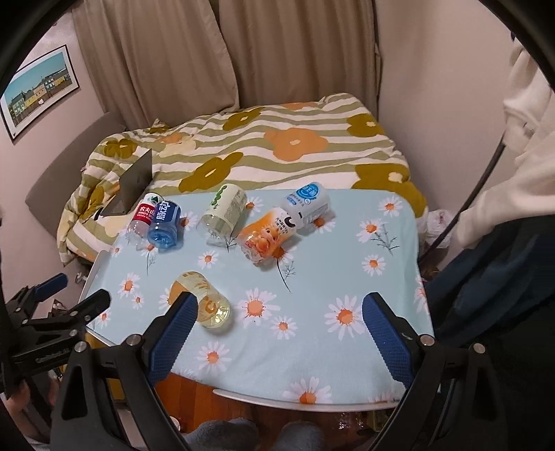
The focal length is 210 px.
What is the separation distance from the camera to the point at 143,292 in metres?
0.352

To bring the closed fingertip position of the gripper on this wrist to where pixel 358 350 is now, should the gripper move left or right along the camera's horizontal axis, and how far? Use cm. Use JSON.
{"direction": "right", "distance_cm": 11.0}

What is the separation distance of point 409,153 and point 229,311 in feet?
3.646

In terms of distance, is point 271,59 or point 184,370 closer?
point 184,370

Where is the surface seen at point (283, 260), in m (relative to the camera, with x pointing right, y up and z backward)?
(0.009, -0.040, -0.358)

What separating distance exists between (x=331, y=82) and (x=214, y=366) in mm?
1706

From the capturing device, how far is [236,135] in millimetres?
1027

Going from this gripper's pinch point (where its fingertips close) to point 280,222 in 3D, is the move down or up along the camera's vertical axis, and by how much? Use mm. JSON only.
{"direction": "up", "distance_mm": 58}

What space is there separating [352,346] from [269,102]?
158.9 cm

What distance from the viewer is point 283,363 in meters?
0.257

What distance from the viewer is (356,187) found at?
56.1 centimetres

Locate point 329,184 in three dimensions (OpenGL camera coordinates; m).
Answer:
(0.149, 0.150, -0.593)

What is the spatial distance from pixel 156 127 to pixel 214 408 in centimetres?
206.3

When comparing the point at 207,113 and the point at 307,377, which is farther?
the point at 207,113

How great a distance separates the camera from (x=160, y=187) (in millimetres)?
900

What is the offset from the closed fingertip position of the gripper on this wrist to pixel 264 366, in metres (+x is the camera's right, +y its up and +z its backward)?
(-0.019, -0.144, -0.127)

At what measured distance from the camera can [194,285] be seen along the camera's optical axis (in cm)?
26.1

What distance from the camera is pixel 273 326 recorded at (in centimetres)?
29.2

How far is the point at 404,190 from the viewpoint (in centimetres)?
49.9

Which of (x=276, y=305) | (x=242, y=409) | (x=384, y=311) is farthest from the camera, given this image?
(x=242, y=409)

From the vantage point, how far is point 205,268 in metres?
0.368

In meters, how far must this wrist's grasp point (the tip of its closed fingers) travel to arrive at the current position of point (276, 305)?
0.194

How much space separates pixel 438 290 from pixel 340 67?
5.137 feet

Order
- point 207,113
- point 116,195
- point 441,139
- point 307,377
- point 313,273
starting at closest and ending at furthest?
point 307,377 → point 313,273 → point 441,139 → point 116,195 → point 207,113

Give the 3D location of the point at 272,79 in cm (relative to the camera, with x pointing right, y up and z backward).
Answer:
(-3.8, 111.1, -120.7)

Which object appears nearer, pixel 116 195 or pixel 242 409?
pixel 242 409

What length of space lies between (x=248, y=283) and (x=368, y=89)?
1.505m
